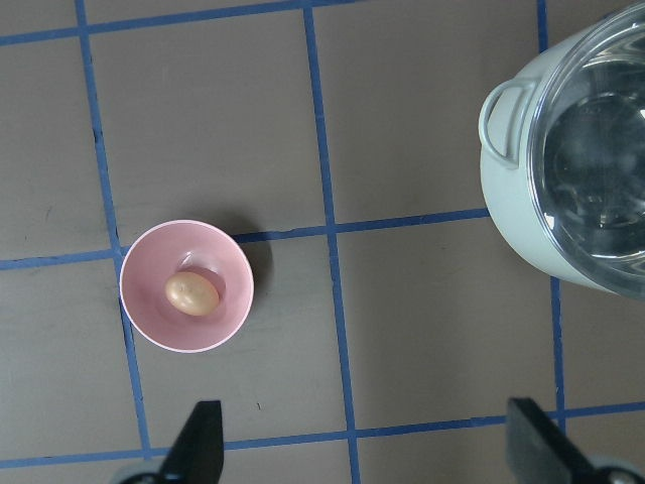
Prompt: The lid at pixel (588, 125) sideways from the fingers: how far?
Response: Right by 24.5 cm.

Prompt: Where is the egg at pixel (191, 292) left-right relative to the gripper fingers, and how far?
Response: Left by 15.3 cm.

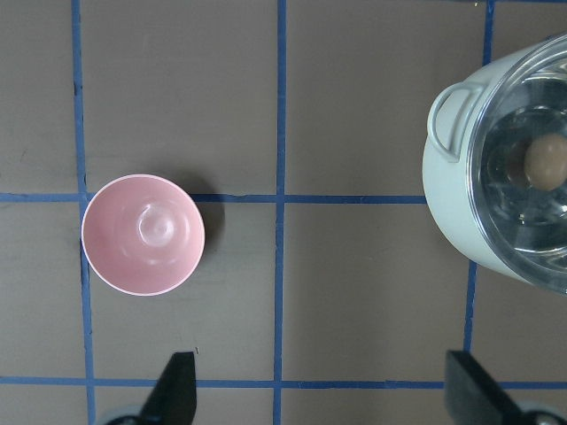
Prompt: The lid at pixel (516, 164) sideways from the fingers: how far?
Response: Right by 24.5 cm.

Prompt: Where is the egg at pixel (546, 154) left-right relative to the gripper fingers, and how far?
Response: Right by 26.1 cm.

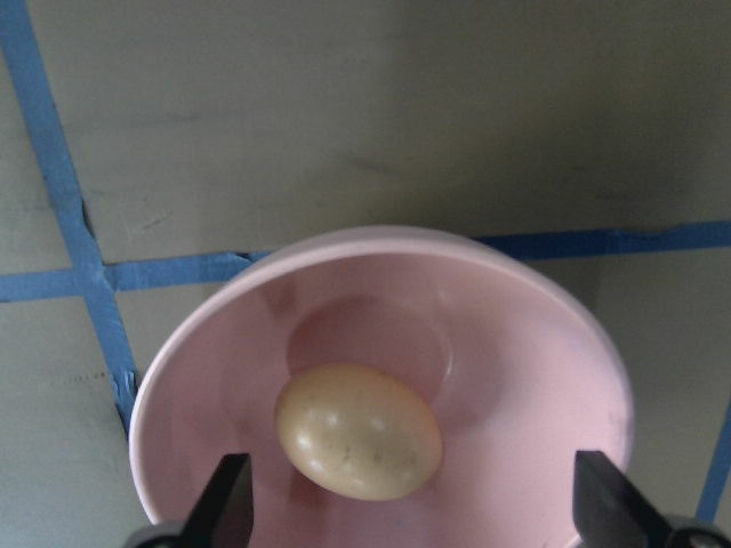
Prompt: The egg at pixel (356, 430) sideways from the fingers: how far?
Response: Left by 1.6 cm.

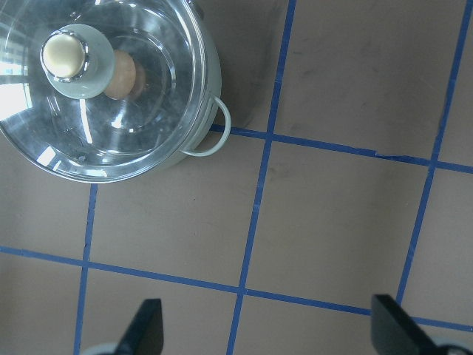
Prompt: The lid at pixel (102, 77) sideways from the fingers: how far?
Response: Left by 14.0 cm.

